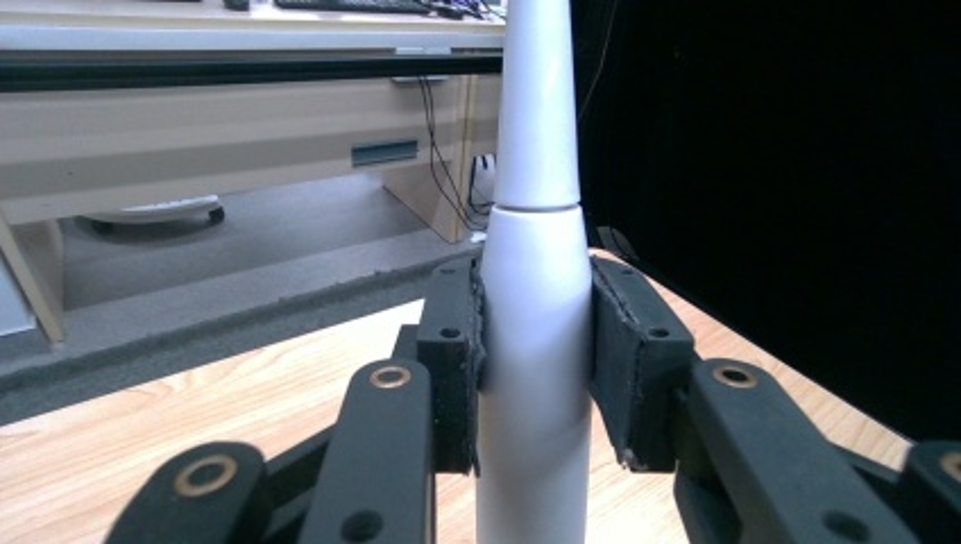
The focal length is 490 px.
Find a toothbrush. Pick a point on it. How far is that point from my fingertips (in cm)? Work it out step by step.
Where the fingertips would meet: pixel (525, 300), depth ~ 11.2 cm
Toothbrush: pixel (538, 341), depth ~ 9.2 cm
Forward = object depth - fingertip depth = 9.2 - 11.2 = -2.0 cm
Right of the fingertips ~ 0.1 cm
Down from the fingertips ~ 0.6 cm
Distance = sqrt(forward**2 + right**2 + down**2) = sqrt((-2.0)**2 + 0.1**2 + 0.6**2) = 2.1 cm
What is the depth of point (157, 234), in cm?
160.6
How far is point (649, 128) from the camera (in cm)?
89.1
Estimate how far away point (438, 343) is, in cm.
7.4
